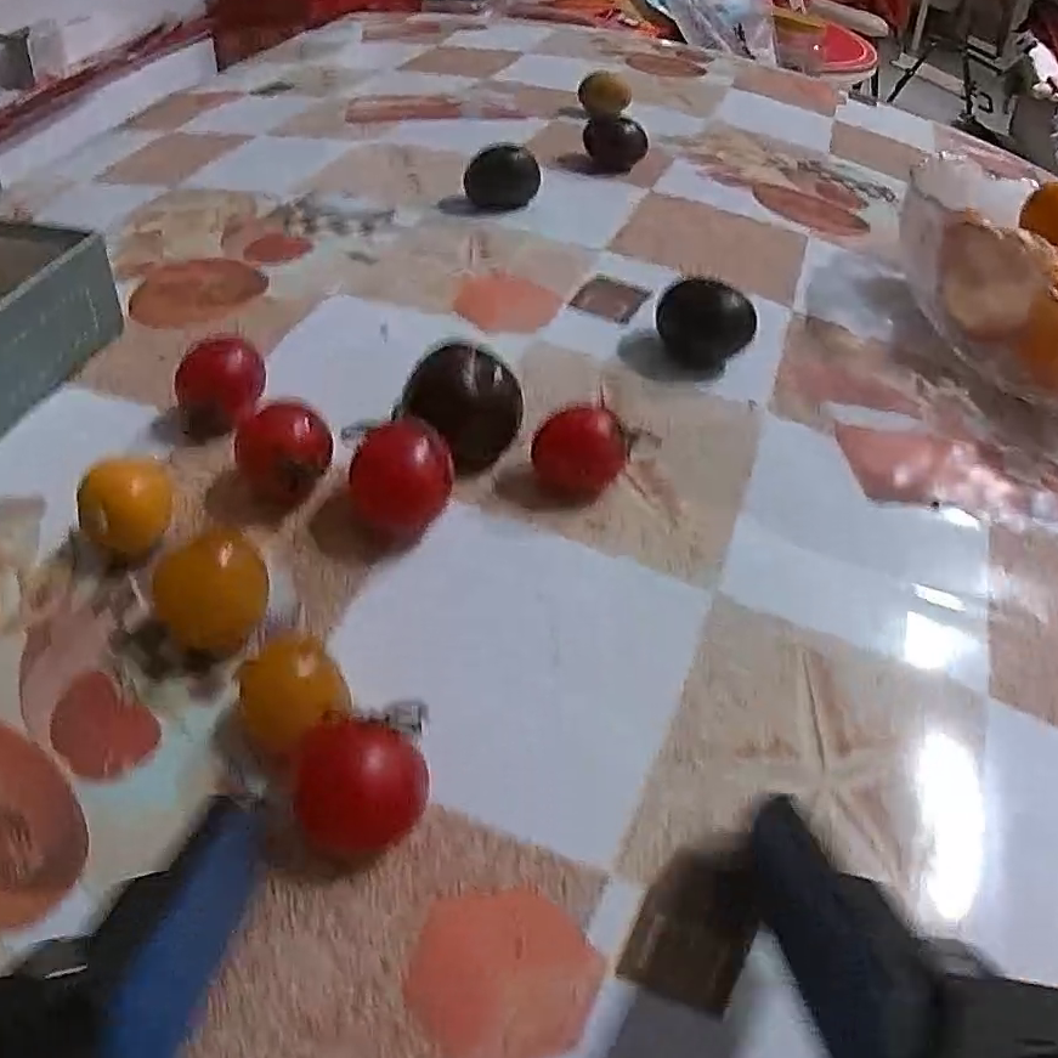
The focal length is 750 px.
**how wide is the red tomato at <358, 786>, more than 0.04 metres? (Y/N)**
N

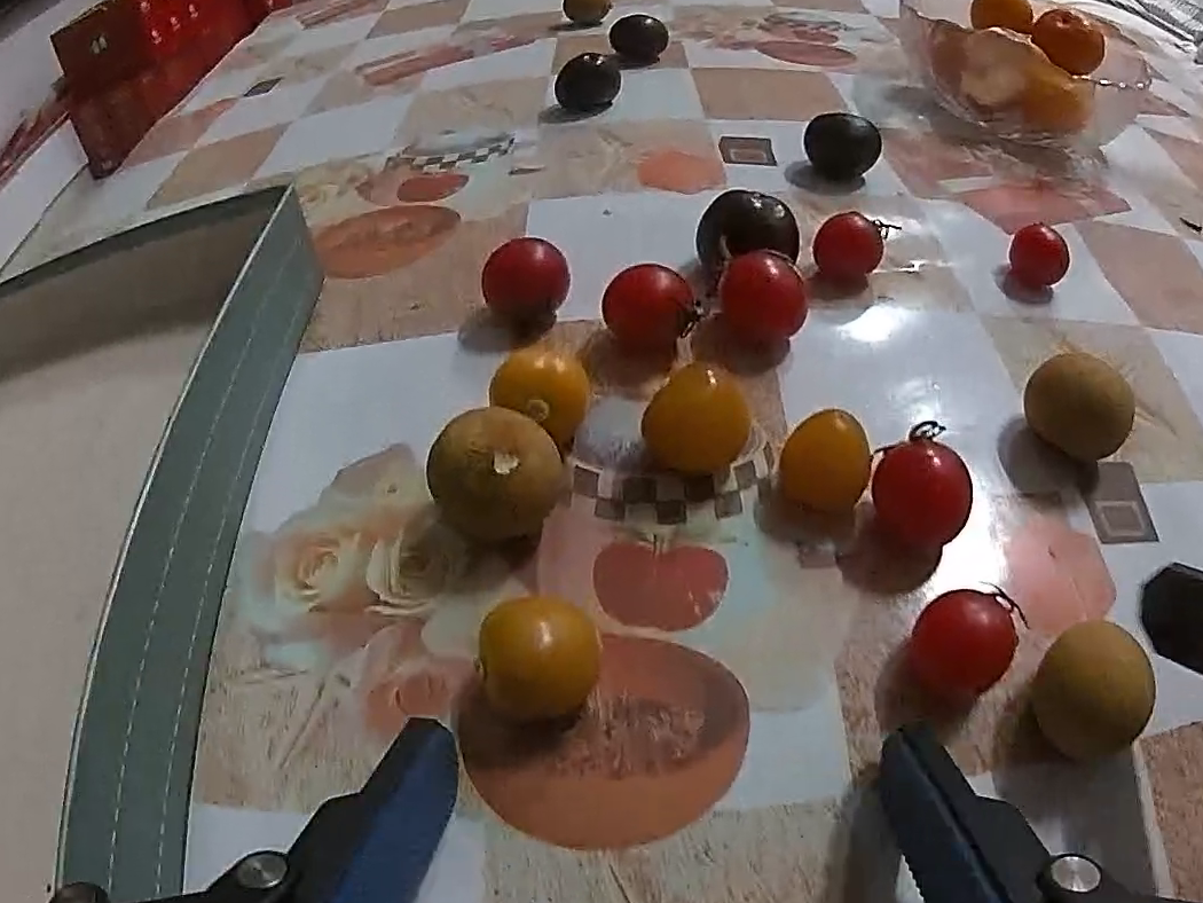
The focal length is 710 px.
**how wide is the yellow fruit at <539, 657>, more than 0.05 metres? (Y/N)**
N

